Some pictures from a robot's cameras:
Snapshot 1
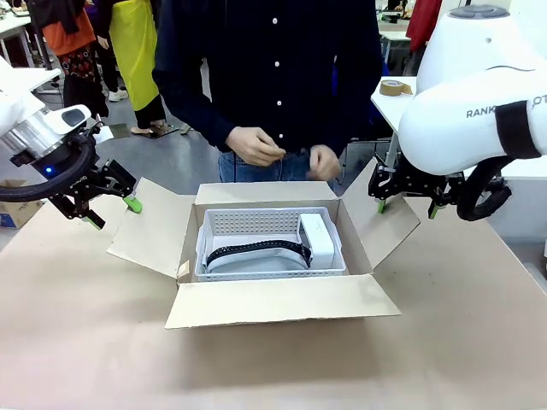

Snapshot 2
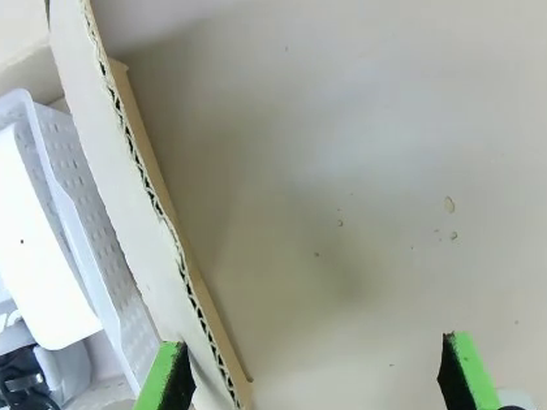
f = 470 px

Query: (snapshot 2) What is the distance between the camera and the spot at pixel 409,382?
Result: 326 millimeters
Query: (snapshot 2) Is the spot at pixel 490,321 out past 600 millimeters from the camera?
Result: nope
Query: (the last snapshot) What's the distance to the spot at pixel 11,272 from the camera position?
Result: 229 millimeters
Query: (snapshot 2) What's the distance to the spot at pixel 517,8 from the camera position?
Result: 286 millimeters
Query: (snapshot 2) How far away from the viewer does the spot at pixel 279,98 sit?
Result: 305 millimeters
